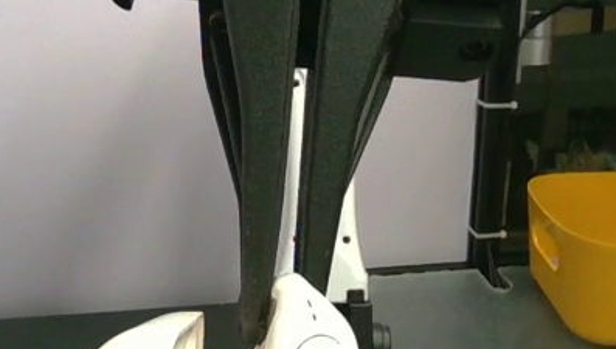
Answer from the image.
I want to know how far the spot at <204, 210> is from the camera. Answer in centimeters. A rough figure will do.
~80 cm.
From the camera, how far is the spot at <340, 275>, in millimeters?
~467 mm.
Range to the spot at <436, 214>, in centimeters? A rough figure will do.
~84 cm.
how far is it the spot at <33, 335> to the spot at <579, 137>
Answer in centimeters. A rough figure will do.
~205 cm.
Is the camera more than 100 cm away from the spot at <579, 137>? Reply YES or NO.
YES.
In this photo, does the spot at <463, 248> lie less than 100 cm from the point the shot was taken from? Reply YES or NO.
YES.
